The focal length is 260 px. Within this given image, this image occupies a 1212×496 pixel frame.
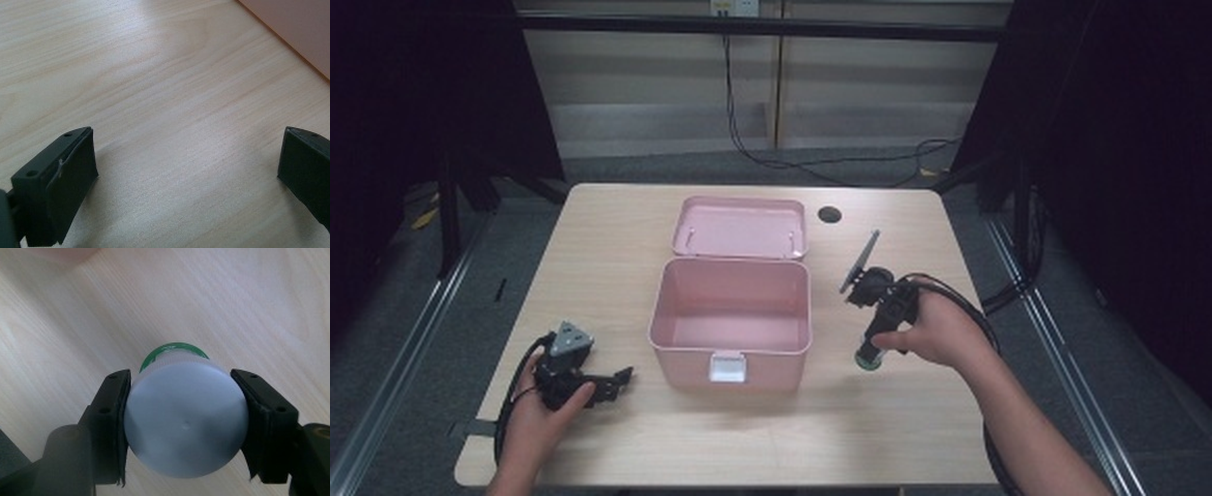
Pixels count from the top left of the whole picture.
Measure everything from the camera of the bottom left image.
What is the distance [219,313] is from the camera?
7.44 inches

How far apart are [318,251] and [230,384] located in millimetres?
154

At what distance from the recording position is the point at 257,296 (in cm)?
18.5

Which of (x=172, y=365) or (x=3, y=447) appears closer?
(x=172, y=365)

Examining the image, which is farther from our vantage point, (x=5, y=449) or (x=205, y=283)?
(x=5, y=449)

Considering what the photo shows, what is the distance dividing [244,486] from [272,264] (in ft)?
0.586

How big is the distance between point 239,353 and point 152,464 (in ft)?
0.441

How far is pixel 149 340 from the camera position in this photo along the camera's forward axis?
195 mm

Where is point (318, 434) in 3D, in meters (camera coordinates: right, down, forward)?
(0.041, 0.016, 0.068)

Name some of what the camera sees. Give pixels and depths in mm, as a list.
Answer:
- small bottle (185, 418): 81 mm

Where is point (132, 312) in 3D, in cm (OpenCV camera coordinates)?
(-2.4, -4.4, 19.0)

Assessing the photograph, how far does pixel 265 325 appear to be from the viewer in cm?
19.0

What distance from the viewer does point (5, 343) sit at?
7.76 inches

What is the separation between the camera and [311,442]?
0.065 metres

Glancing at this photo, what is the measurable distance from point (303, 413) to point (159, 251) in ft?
0.543

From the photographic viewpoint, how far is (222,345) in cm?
19.4

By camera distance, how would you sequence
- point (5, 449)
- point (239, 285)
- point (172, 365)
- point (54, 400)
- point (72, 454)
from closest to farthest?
1. point (72, 454)
2. point (172, 365)
3. point (239, 285)
4. point (54, 400)
5. point (5, 449)

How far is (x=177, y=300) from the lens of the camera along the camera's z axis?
0.188 metres
